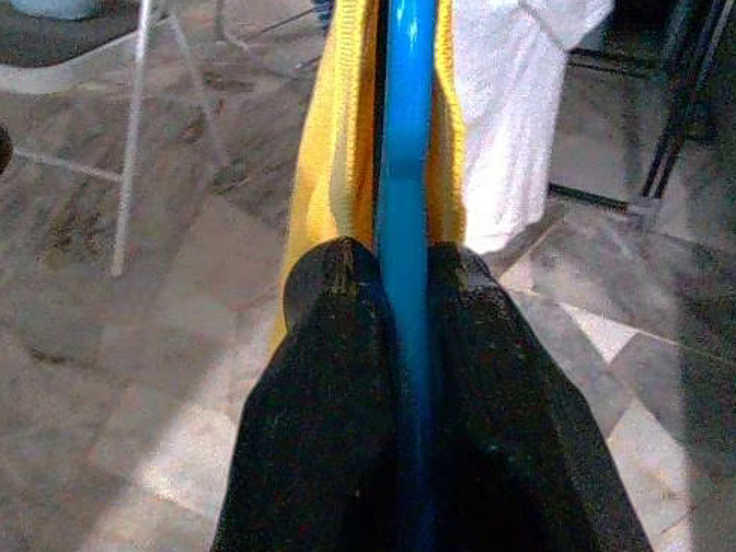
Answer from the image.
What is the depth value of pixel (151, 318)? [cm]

106.5 cm.

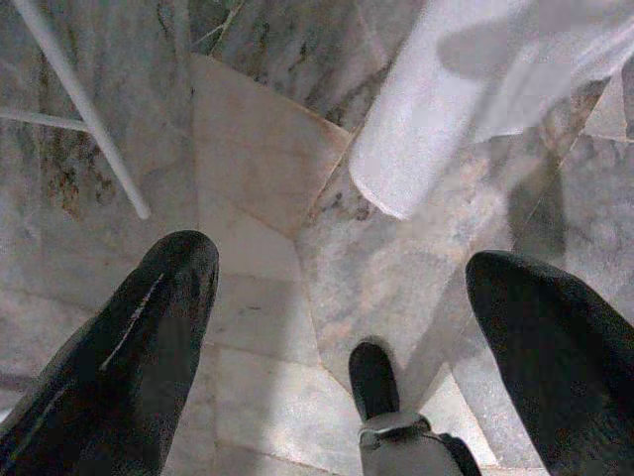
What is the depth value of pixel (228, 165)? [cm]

68.7 cm.

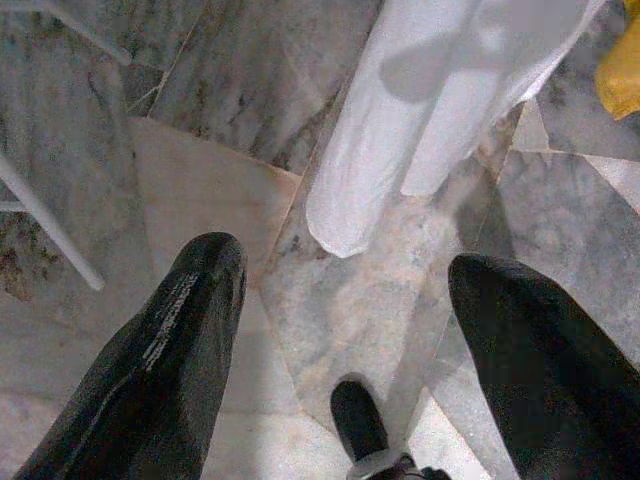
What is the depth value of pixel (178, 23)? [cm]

73.6 cm.

